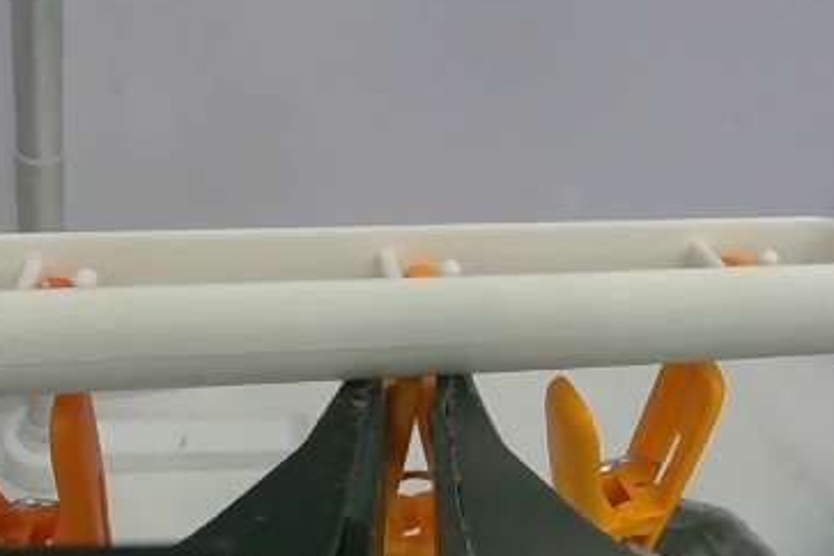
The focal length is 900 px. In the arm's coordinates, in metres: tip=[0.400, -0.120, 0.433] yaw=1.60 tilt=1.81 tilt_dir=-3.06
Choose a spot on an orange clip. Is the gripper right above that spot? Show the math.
Orange clip: at (628, 497)
Going straight down, the gripper lands at: (408, 394)
Offset right in the image ≈ 0.047 m
Offset up in the image ≈ 0.004 m
Image right, in the arm's axes = (cos(yaw), sin(yaw)) = (cos(1.60), sin(1.60)) = (-0.029, 1.000)
Image up, in the arm's axes = (-sin(yaw), cos(yaw)) = (-1.000, -0.029)
Move = offset right × image right + offset up × image up = 0.047 × (-0.029, 1.000) + 0.004 × (-1.000, -0.029) = (-0.005, 0.047) m
Goal = tip + move = (0.400, -0.120) + (-0.005, 0.047) = (0.395, -0.073) m
Length of the move = √((-0.005)² + 0.047²) = 0.047 m
Lined up (within 0.02 m)? 0.047 ≥ 0.02, so no
